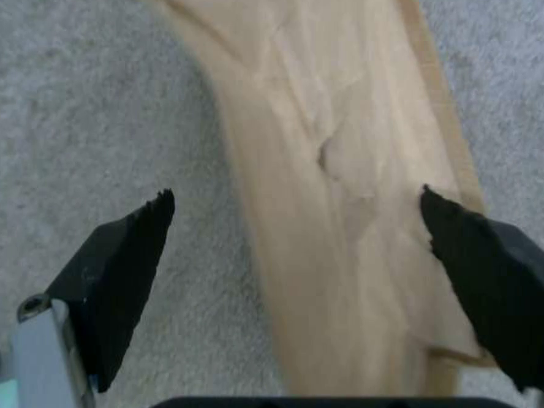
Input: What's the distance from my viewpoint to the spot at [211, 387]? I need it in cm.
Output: About 14.6 centimeters.
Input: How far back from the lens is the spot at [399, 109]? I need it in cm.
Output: About 15.9 centimeters.
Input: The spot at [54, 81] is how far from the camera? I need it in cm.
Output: About 14.8 centimeters.
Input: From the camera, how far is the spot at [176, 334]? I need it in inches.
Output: About 5.7 inches.
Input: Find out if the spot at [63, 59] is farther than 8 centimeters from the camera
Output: Yes.
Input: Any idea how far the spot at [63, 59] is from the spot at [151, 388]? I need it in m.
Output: About 0.131 meters.
